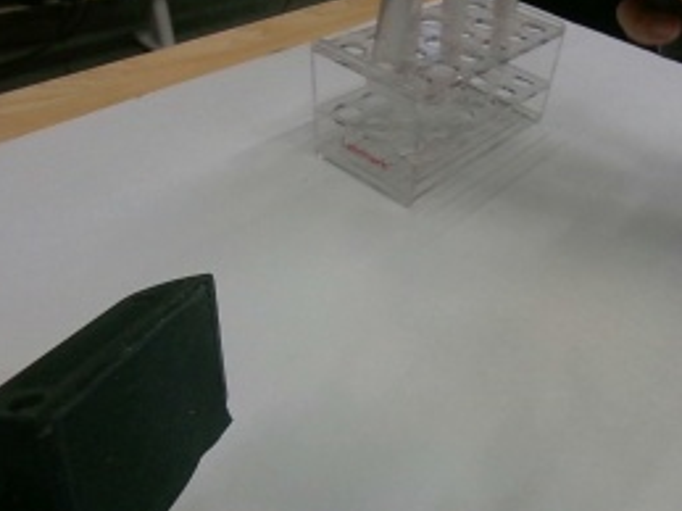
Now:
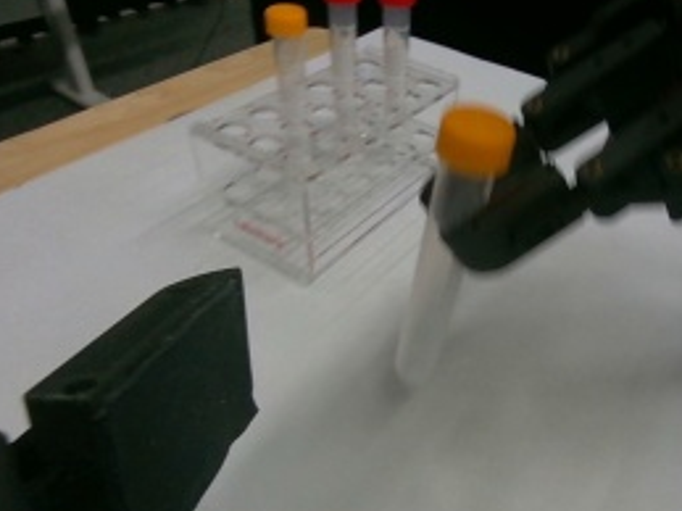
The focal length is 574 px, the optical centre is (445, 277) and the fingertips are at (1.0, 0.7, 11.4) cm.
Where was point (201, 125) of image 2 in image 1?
[323, 42]
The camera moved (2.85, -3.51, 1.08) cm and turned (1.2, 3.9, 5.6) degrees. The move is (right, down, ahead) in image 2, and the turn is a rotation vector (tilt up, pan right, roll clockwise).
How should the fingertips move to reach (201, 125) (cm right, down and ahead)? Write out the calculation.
Match in image 1: (323, 42)
Lens distortion: small
With the camera's turn undone = (323, 42) rotated by (-1.2, -3.9, -5.6) degrees = (261, 67)
Parallax in x = 261 - 201 = 60 px
Pixels from centre = 261 - 445 = -184 px
Depth = (focal length × move right - pixels from centre × move ahead) / parallax = (574 × 2.85 - (-184) × 1.08) / 60 = (1635.9 - (-198.72)) / 60 = 1834.62 / 60 = 30.6 cm
Right of the camera = (x - centre x) × depth / focal length = (201 - 445) × 30.6 / 574 = -13.0 cm
Down from the camera = (y - centre y) × depth / focal length = (125 - 277) × 30.6 / 574 = -8.1 cm
Offset = (right, down, depth) - fingertips = (-13.0, -8.1, 30.6) - (1.0, 0.7, 11.4) = (-14.0, -8.8, 19.2) cm
Between the fingers? no
